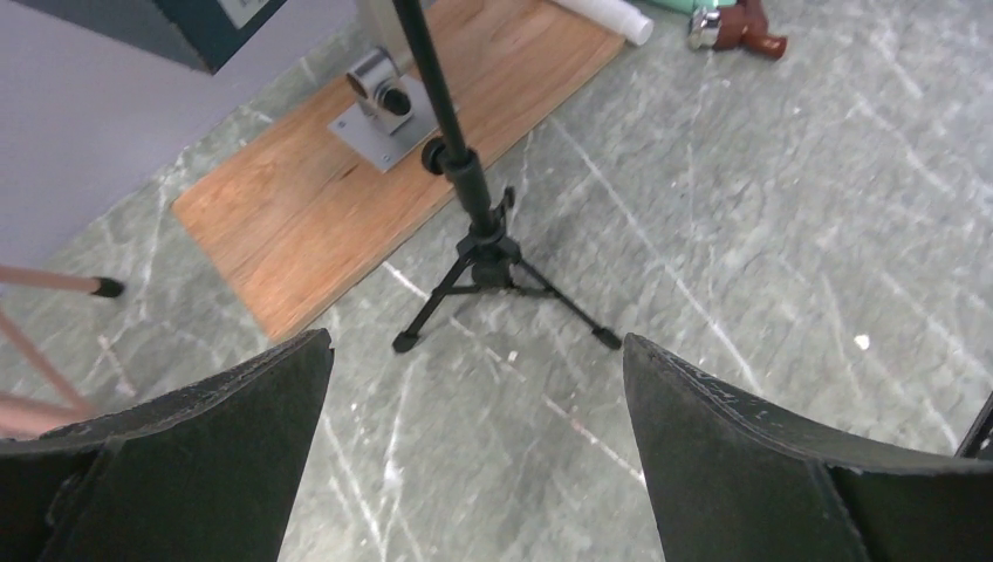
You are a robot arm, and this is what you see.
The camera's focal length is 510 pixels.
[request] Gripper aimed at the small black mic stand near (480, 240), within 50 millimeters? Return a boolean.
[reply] false
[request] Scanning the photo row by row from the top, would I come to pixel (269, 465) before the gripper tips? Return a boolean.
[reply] False.
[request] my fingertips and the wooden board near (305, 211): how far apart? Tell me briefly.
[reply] The Euclidean distance from the gripper fingertips to the wooden board near (305, 211) is 37.4 centimeters.
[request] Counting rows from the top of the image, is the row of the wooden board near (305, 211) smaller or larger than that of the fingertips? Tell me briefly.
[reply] The row number is smaller for the wooden board near (305, 211).
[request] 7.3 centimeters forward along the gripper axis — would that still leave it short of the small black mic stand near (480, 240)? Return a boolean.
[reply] true
